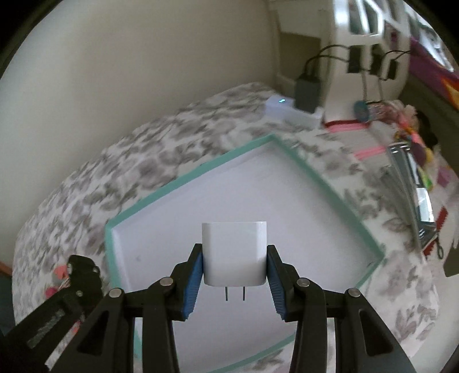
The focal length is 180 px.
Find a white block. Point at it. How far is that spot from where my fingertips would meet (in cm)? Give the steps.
Where the fingertips would meet: at (234, 250), depth ≈ 12.9 cm
White block: at (233, 248), depth ≈ 10.2 cm
Ahead = object depth - fingertip depth = 10.2 - 12.9 = -2.7 cm
Right of the fingertips ≈ -0.1 cm
Down from the fingertips ≈ -0.9 cm
Distance = √(ahead² + right² + down²) = √((-2.7)² + (-0.1)² + (-0.9)²) = 2.8 cm
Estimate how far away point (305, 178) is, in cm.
23.0
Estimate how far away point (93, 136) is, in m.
0.37
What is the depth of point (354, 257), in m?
0.17
